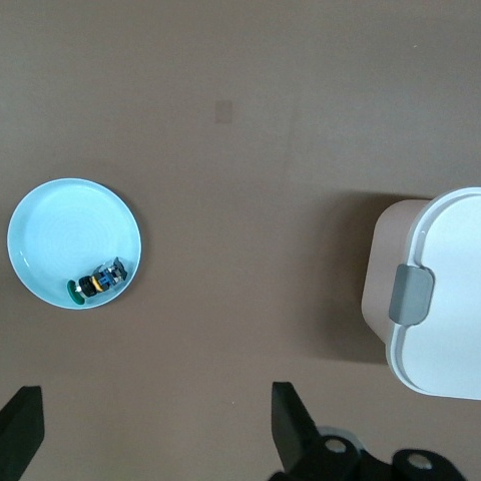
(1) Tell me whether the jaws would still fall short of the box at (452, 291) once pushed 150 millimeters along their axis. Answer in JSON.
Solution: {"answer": true}
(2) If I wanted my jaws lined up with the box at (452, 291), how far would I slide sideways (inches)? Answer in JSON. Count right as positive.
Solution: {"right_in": 11.5}
